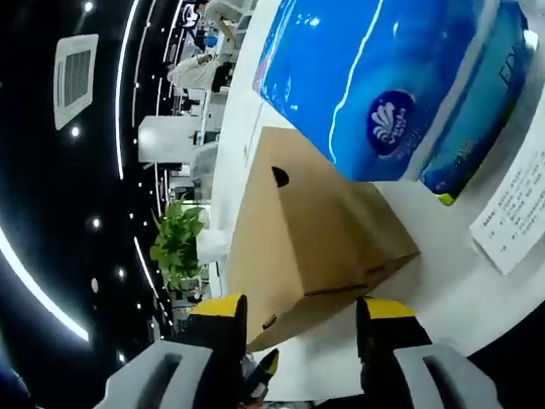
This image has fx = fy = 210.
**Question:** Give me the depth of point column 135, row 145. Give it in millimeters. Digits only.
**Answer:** 4502

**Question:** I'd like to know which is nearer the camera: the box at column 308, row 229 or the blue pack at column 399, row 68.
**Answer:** blue pack

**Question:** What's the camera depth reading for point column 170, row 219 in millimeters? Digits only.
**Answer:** 777

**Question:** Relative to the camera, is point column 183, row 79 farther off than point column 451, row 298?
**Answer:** Yes

